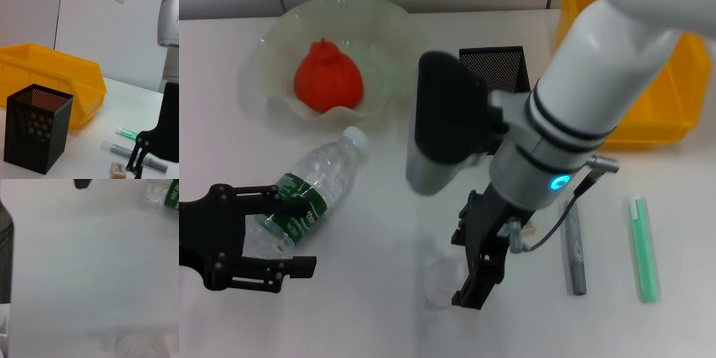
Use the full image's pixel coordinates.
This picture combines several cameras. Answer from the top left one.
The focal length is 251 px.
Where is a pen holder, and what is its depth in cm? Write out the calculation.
Location: (36, 126)
Endpoints: (28, 169), (42, 86)
Size in the image = √((42 − 28)² + (169 − 86)²) = 84 px
Actual size ≈ 13.0 cm
Distance = focal length × actual size ÷ size in the image = 251 × 13.0 ÷ 84 = 38.8 cm
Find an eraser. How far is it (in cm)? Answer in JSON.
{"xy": [118, 171], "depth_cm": 40.7}
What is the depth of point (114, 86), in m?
0.82
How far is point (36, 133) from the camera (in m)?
0.36
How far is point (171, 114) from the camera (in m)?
0.28
